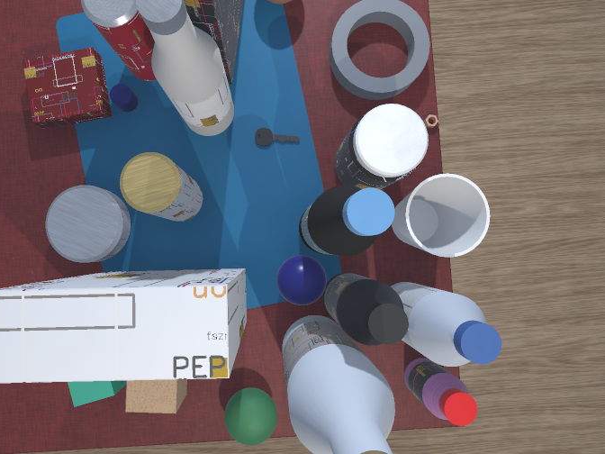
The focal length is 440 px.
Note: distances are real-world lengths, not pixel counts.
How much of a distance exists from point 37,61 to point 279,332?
40.9cm

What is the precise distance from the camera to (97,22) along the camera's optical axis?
371 millimetres

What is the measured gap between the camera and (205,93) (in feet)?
1.24

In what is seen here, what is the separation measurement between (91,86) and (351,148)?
297 mm

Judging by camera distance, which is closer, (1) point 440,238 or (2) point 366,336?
(2) point 366,336

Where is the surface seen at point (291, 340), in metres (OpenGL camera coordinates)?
(-0.012, -0.113, -0.437)

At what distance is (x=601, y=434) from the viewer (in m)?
1.46

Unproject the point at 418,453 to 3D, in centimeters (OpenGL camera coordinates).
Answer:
(35.9, -70.9, -140.9)

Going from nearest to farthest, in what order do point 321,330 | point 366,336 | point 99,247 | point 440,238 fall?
point 366,336 < point 321,330 < point 99,247 < point 440,238

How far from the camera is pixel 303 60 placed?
0.52m

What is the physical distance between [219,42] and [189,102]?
0.221 ft

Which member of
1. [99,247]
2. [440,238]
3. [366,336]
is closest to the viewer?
[366,336]

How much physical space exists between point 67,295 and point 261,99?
0.32m

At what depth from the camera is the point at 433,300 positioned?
0.39 meters

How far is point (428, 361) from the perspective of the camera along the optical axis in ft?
1.63

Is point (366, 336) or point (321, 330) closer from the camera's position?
point (366, 336)

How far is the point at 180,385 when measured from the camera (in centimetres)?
45.3

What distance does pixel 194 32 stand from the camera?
0.32 meters

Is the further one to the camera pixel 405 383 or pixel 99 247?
pixel 405 383

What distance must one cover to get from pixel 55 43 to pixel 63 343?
1.293ft

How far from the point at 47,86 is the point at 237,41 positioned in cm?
22.0

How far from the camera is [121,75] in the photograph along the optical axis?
1.643 ft

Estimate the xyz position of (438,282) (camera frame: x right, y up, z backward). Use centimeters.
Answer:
(15.5, -6.4, -51.8)
